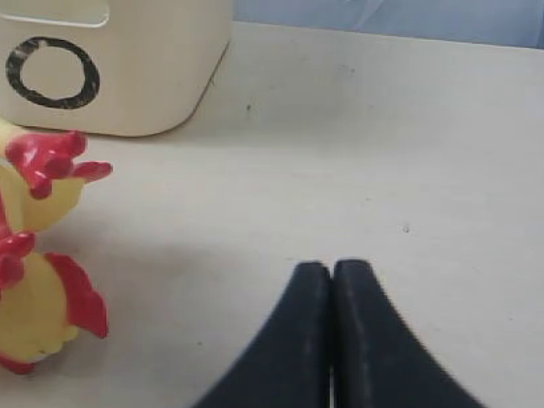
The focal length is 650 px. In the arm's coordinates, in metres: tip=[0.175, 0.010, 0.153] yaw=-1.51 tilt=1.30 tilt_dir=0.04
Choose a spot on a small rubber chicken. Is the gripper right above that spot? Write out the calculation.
Small rubber chicken: at (16, 301)
Spot straight below the gripper: below the image
Gap right in the image ≈ -0.124 m
Gap up in the image ≈ 0.117 m
Image right, in the arm's axes = (cos(yaw), sin(yaw)) = (cos(-1.51), sin(-1.51)) = (0.061, -0.998)
Image up, in the arm's axes = (-sin(yaw), cos(yaw)) = (0.998, 0.061)
Move = gap right × image right + gap up × image up = -0.124 × (0.061, -0.998) + 0.117 × (0.998, 0.061) = (0.109, 0.131) m
New position = tip + move = (0.175, 0.010) + (0.109, 0.131) = (0.284, 0.141) m
Distance to move = √(0.109² + 0.131²) = 0.170 m
Lined up (within 0.02 m)? 0.170 ≥ 0.02, so no
